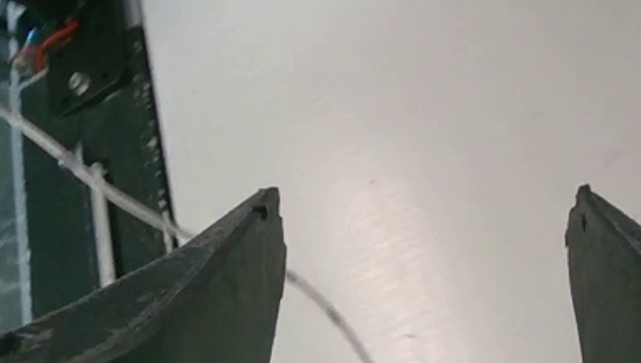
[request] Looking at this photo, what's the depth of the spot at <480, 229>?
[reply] 352 millimeters
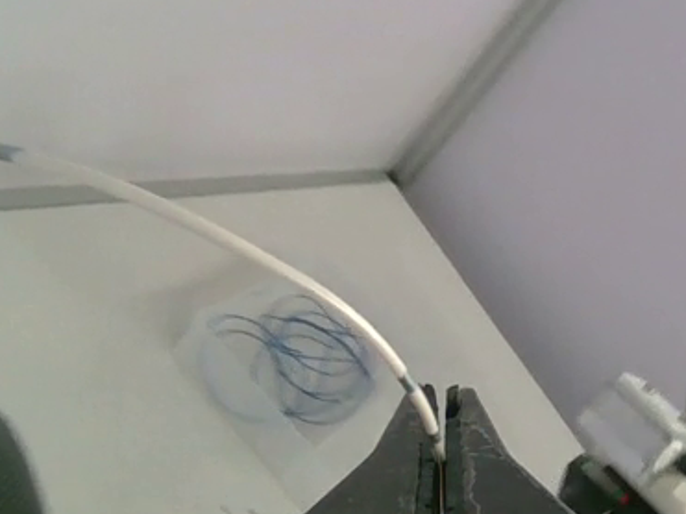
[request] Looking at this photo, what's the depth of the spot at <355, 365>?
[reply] 774 millimeters
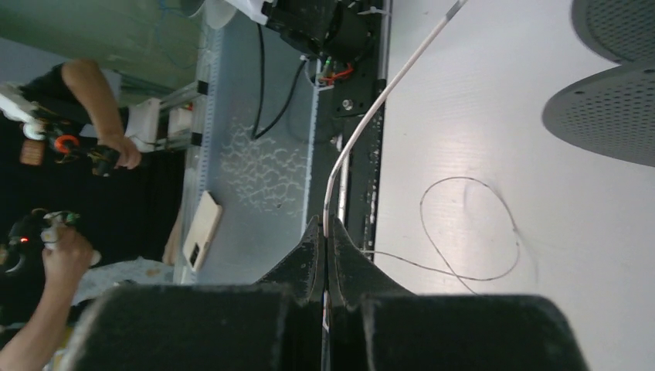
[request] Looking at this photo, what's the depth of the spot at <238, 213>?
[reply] 625 millimeters
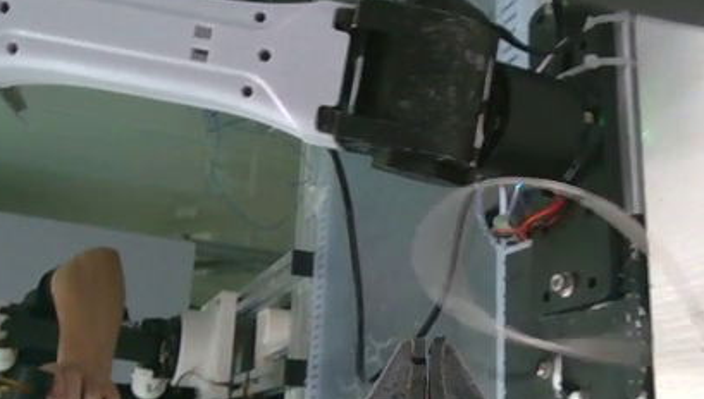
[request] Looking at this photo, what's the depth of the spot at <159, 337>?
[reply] 1046 millimeters
